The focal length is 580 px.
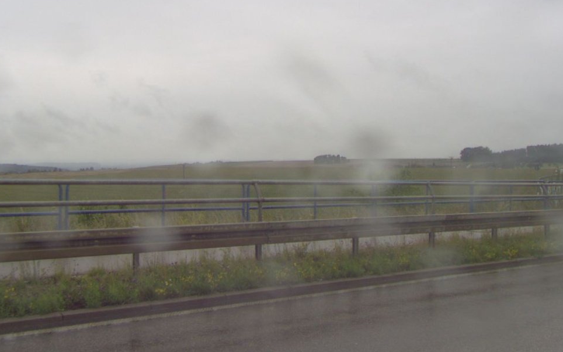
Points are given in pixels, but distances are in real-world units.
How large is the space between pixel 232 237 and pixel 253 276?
0.59 meters

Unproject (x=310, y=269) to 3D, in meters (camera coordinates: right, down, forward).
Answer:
(0.38, 1.25, 8.13)

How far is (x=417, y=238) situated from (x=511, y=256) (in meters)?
1.62

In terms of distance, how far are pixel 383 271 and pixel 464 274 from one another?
89.3 inches

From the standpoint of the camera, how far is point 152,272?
23.7ft

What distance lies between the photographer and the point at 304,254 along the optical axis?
8.99 m

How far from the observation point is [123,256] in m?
7.44

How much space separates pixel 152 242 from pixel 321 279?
2.43m

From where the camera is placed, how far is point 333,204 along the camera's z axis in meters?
15.5

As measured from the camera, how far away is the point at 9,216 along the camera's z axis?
966 centimetres

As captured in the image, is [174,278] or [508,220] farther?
[508,220]

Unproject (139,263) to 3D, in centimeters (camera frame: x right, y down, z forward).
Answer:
(-192, 114, 762)

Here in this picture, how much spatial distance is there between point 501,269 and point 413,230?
157 centimetres

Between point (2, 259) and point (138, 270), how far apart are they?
1.71 meters

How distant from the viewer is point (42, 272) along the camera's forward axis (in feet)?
22.7

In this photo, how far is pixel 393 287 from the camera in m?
9.25

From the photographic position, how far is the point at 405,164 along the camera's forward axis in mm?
26990

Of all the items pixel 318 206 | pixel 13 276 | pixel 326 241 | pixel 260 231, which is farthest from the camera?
pixel 318 206

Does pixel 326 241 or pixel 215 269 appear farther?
pixel 326 241

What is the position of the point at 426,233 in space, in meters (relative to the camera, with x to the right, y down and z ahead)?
(2.62, 1.00, 11.02)

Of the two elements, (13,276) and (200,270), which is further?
(200,270)

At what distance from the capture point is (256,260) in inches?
323

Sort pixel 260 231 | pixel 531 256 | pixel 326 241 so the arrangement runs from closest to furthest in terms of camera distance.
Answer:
pixel 260 231 → pixel 326 241 → pixel 531 256
